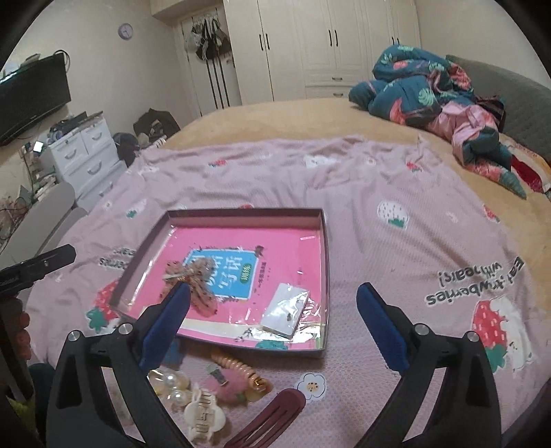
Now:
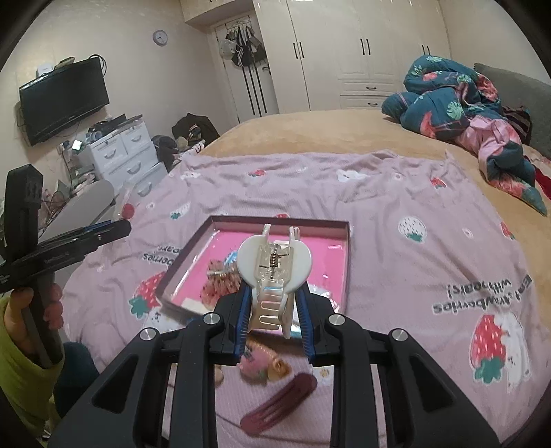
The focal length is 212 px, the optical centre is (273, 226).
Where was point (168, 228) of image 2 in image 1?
[124, 229]
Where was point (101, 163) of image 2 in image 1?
[61, 165]
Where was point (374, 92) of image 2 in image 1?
[340, 83]
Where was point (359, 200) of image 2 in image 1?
[331, 186]
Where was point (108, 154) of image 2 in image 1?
[69, 155]
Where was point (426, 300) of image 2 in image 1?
[418, 292]
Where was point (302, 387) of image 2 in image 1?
[289, 406]
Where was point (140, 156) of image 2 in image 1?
[101, 155]
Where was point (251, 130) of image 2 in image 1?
[213, 121]
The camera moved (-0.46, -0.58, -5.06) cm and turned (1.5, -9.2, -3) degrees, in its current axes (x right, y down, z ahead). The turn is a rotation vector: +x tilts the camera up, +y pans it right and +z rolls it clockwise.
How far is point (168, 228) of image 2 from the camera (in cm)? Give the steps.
In image 1: (124, 229)
Lens distortion: too large to triangulate
Depth by eye ~ 51.0 cm
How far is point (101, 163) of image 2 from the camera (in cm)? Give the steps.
In image 1: (61, 165)
Lens distortion: too large to triangulate
Depth by eye ~ 100.3 cm
